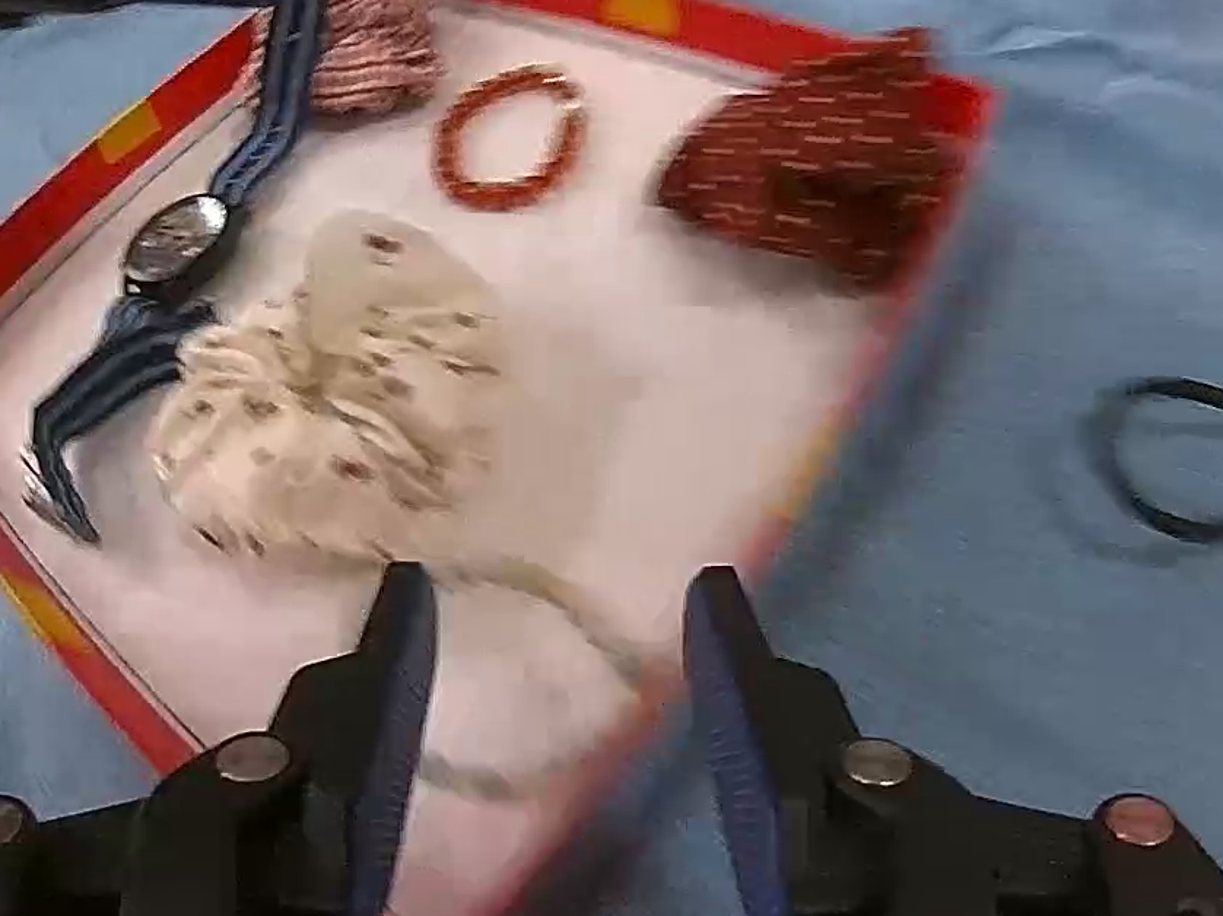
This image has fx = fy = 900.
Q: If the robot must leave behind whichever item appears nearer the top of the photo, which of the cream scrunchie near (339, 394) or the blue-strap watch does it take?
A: the cream scrunchie
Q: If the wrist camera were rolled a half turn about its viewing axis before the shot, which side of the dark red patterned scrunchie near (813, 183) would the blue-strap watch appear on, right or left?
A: right
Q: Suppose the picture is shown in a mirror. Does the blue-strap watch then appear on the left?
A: no
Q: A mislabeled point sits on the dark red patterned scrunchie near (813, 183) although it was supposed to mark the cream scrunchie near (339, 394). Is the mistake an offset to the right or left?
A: right
